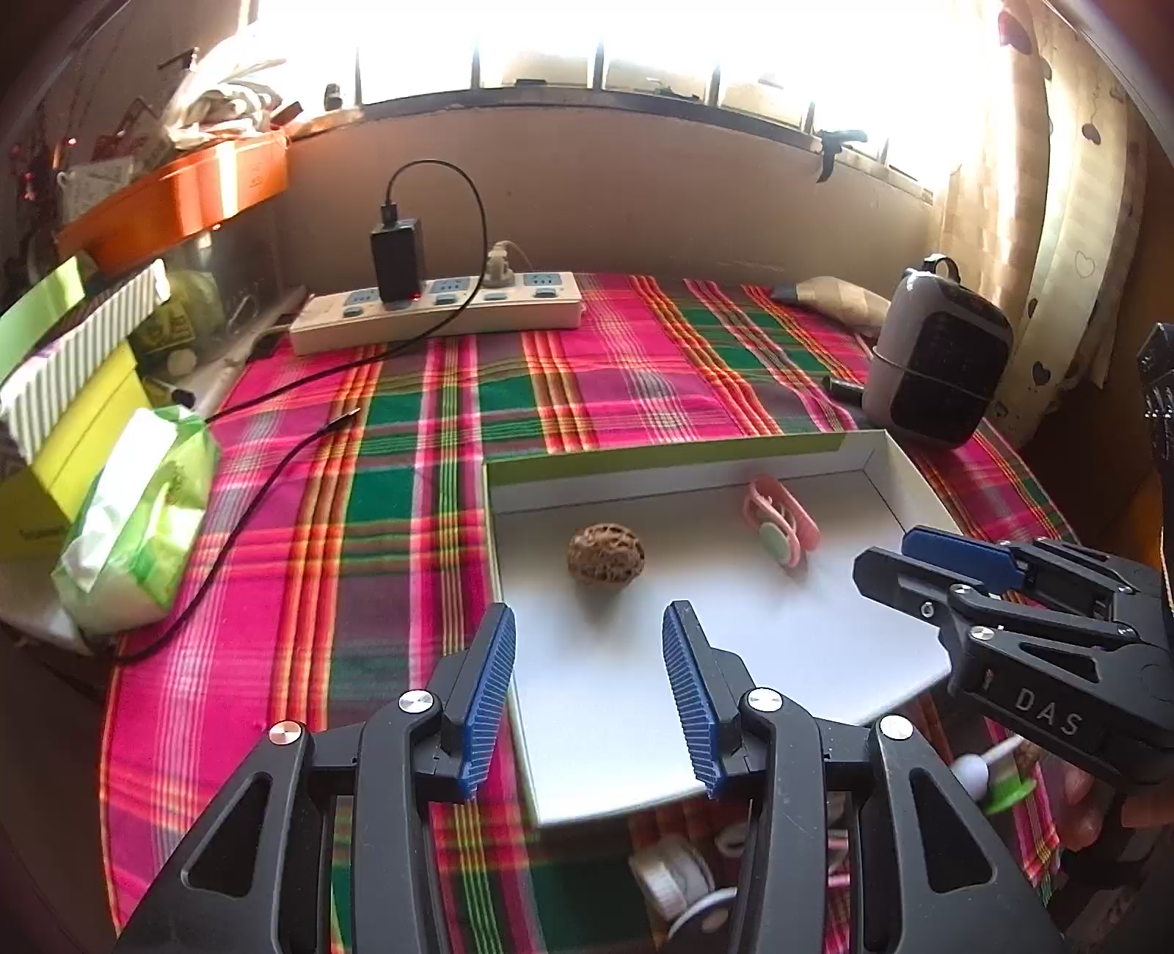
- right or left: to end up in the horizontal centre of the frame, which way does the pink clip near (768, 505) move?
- Left
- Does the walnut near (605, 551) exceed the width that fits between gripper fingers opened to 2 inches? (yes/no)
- No
